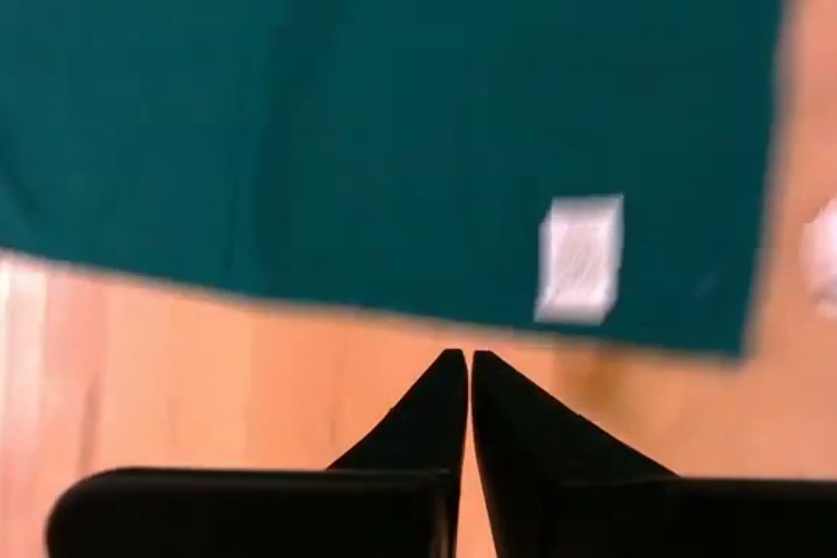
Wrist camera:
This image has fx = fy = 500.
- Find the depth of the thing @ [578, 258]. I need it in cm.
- 19.1 cm
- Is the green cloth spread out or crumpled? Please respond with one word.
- Spread
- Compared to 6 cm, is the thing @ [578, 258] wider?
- No
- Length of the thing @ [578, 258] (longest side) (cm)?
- 4.8 cm
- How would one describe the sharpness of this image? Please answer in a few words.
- Blurry, with little fine detail
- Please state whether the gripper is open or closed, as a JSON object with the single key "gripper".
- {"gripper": "closed"}
